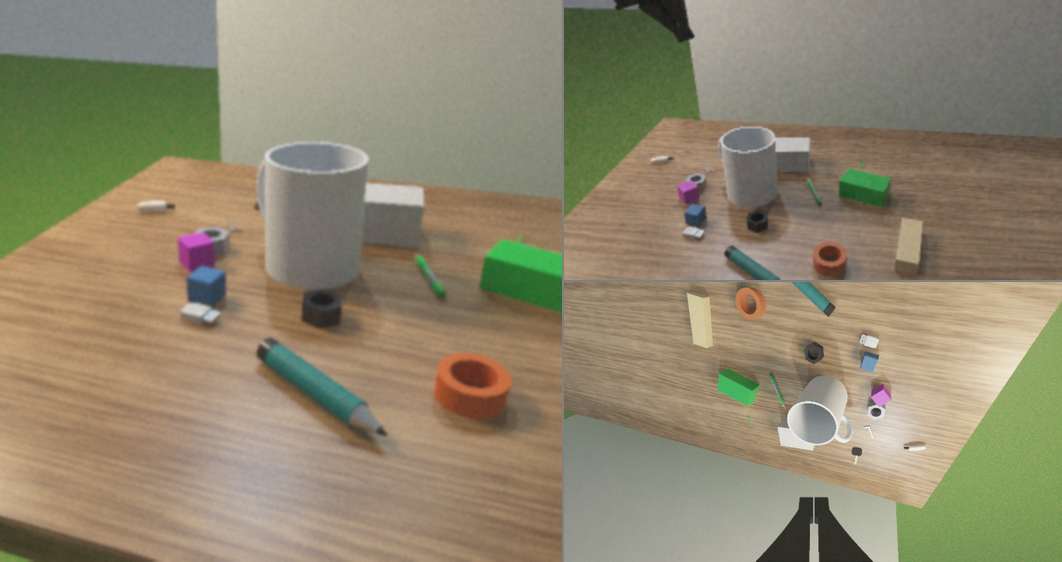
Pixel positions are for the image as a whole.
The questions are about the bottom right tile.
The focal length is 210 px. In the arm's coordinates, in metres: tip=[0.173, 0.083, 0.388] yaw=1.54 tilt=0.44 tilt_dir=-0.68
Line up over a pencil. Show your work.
Pencil: at (777, 390)
Where the gripper would land: (855, 367)
Error right in the picture ≈ -0.163 m
Error up in the picture ≈ -0.067 m
Picture right, in the arm's axes = (cos(yaw), sin(yaw)) = (cos(1.54), sin(1.54)) = (0.031, 1.000)
Picture up, in the arm's axes = (-sin(yaw), cos(yaw)) = (-1.000, 0.031)
Move = error right · picture right + error up · picture up = -0.163 · (0.031, 1.000) + (-0.067) · (-1.000, 0.031) = (0.062, -0.165) m
Goal = tip + move = (0.173, 0.083) + (0.062, -0.165) = (0.235, -0.082) m
Distance to move = √(0.062² + (-0.165)²) = 0.176 m
Lined up already (within 0.02 m)? 0.176 ≥ 0.02, so no
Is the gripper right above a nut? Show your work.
Nut: at (810, 356)
Where the gripper would land: (855, 367)
Error right in the picture ≈ -0.087 m
Error up in the picture ≈ 0.015 m
Picture right, in the arm's axes = (cos(yaw), sin(yaw)) = (cos(1.54), sin(1.54)) = (0.031, 1.000)
Picture up, in the arm's axes = (-sin(yaw), cos(yaw)) = (-1.000, 0.031)
Move = error right · picture right + error up · picture up = -0.087 · (0.031, 1.000) + 0.015 · (-1.000, 0.031) = (-0.018, -0.087) m
Goal = tip + move = (0.173, 0.083) + (-0.018, -0.087) = (0.155, -0.004) m
Distance to move = √((-0.018)² + (-0.087)²) = 0.089 m
Lined up (within 0.02 m)? 0.089 ≥ 0.02, so no
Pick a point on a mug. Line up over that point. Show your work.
Mug: at (815, 416)
Where the gripper would land: (855, 367)
Error right in the picture ≈ -0.070 m
Error up in the picture ≈ -0.106 m
Picture right, in the arm's axes = (cos(yaw), sin(yaw)) = (cos(1.54), sin(1.54)) = (0.031, 1.000)
Picture up, in the arm's axes = (-sin(yaw), cos(yaw)) = (-1.000, 0.031)
Move = error right · picture right + error up · picture up = -0.070 · (0.031, 1.000) + (-0.106) · (-1.000, 0.031) = (0.104, -0.073) m
Goal = tip + move = (0.173, 0.083) + (0.104, -0.073) = (0.277, 0.010) m
Distance to move = √(0.104² + (-0.073)²) = 0.127 m
Lined up already (within 0.02 m)? 0.127 ≥ 0.02, so no
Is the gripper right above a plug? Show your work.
Plug: at (869, 340)
Where the gripper would land: (855, 367)
Error right in the picture ≈ 0.016 m
Error up in the picture ≈ 0.051 m
Picture right, in the arm's axes = (cos(yaw), sin(yaw)) = (cos(1.54), sin(1.54)) = (0.031, 1.000)
Picture up, in the arm's axes = (-sin(yaw), cos(yaw)) = (-1.000, 0.031)
Move = error right · picture right + error up · picture up = 0.016 · (0.031, 1.000) + 0.051 · (-1.000, 0.031) = (-0.051, 0.018) m
Goal = tip + move = (0.173, 0.083) + (-0.051, 0.018) = (0.122, 0.101) m
Distance to move = √((-0.051)² + 0.018²) = 0.054 m
Lined up (within 0.02 m)? 0.054 ≥ 0.02, so no
